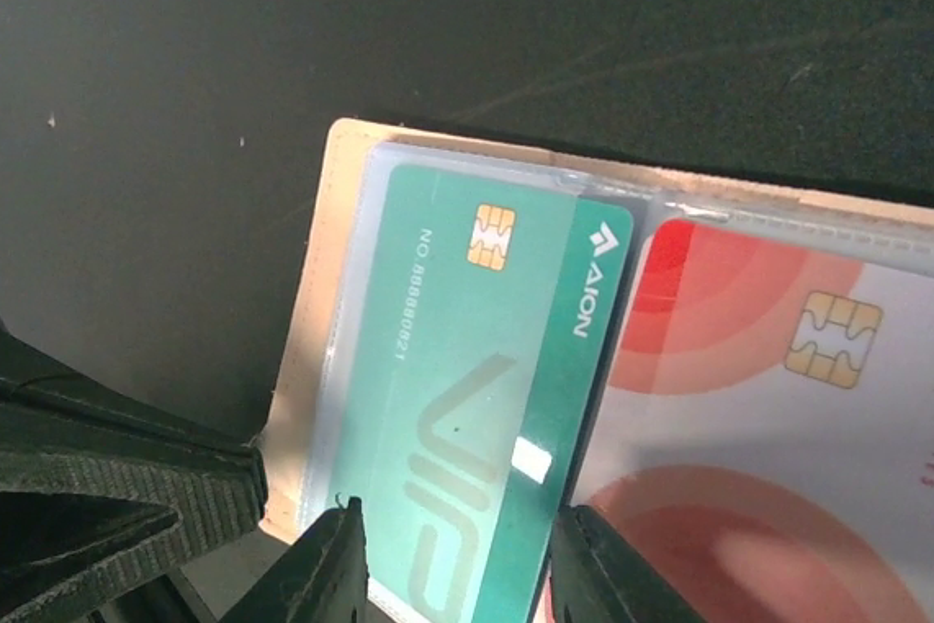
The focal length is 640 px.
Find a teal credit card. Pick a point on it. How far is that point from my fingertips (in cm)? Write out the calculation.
Where the fingertips would meet: pixel (458, 540), depth: about 9.6 cm
Teal credit card: pixel (488, 303), depth: about 11.6 cm
Ahead = object depth - fingertip depth = 11.6 - 9.6 = 2.0 cm
Right of the fingertips: about 0.6 cm
Down from the fingertips: about -3.6 cm
Distance = sqrt(ahead^2 + right^2 + down^2) = sqrt(2.0^2 + 0.6^2 + (-3.6)^2) = 4.2 cm
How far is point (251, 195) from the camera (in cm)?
18.3
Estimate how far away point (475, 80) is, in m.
0.132
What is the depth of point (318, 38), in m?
0.165
